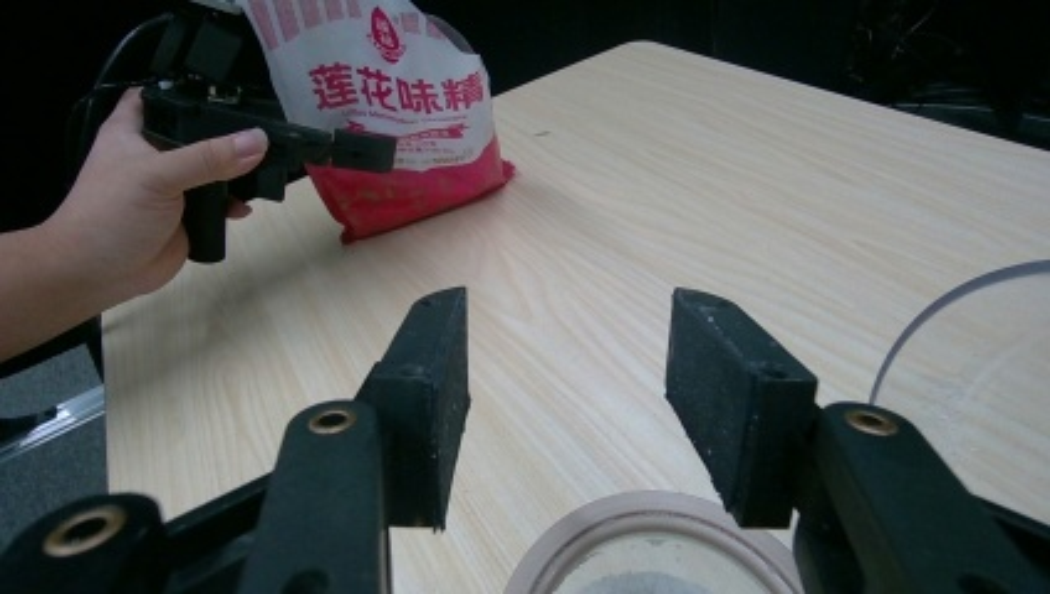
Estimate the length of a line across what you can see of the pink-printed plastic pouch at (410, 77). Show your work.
True size ≈ 11.6 cm
Edges: (301, 123), (473, 52)
Apparent size = √((473 − 301)² + (123 − 52)²) = 186 px
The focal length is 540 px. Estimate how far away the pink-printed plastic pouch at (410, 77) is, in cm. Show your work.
Distance = focal length × true size / apparent size = 540 × 11.6 / 186 = 33.7 cm
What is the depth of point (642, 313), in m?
0.32
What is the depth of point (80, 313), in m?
0.30
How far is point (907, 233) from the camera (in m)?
0.33
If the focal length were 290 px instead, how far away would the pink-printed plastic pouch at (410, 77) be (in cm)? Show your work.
Distance = focal length × true size / apparent size = 290 × 11.6 / 186 = 18.1 cm
